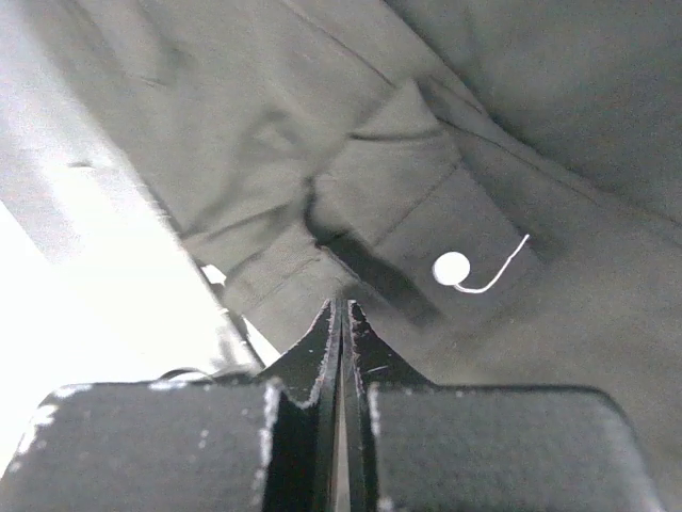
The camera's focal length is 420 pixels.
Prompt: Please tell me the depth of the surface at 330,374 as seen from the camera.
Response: 84 millimeters

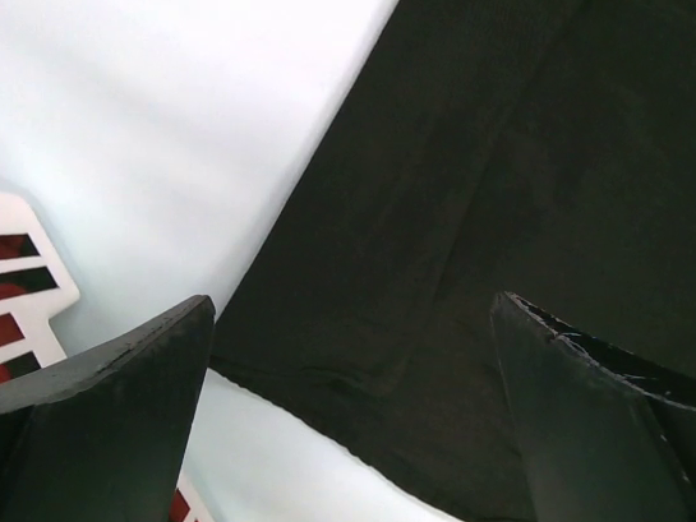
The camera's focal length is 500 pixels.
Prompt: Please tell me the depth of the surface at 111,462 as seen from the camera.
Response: 92 millimeters

